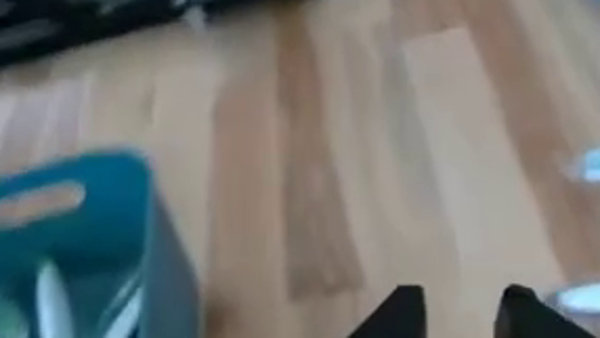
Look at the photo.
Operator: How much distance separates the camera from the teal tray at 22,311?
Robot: The estimated depth of the teal tray at 22,311 from the camera is 0.367 metres.
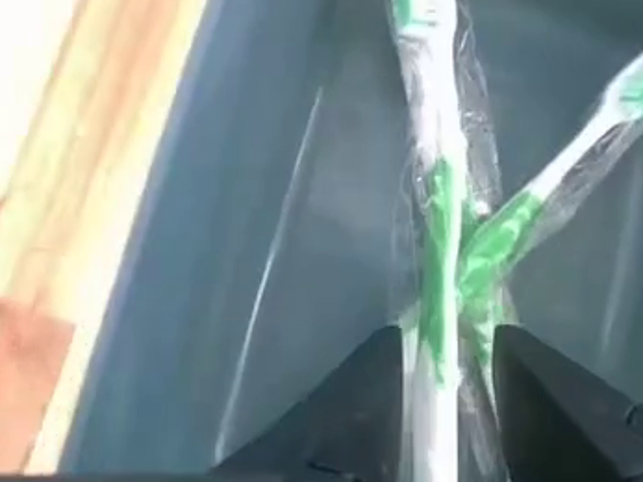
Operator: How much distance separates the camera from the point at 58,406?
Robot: The estimated depth of the point at 58,406 from the camera is 0.183 metres.
